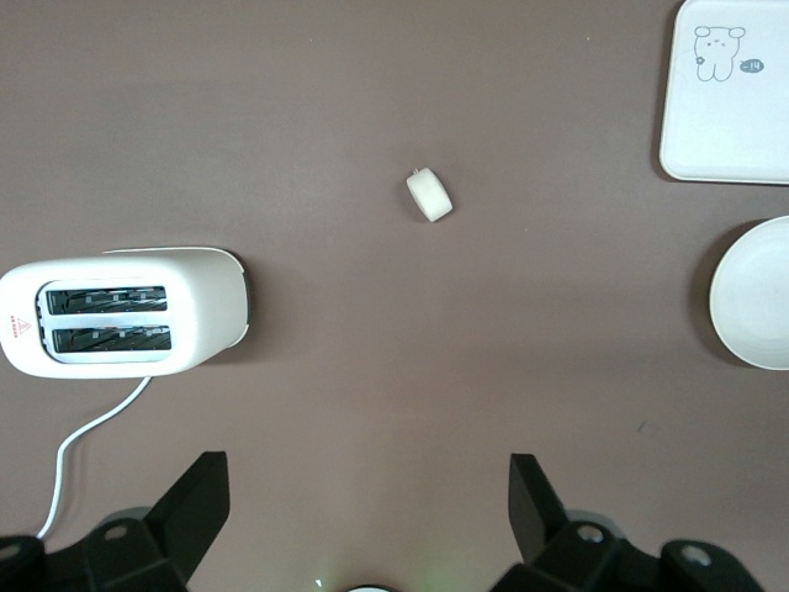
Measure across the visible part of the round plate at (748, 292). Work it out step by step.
Real size ≈ 17.2 cm
Edge pixels: (749, 231), (749, 363)
Size in the image = 363 - 231 = 132 px
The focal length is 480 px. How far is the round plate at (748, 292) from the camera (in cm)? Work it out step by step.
Distance = focal length × real size / size in the image = 480 × 17.2 / 132 = 62.5 cm
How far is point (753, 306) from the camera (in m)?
0.626
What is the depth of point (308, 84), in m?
0.604
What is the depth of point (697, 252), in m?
0.622
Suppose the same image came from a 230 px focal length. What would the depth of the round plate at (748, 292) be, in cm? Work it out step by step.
Distance = focal length × real size / size in the image = 230 × 17.2 / 132 = 30.0 cm
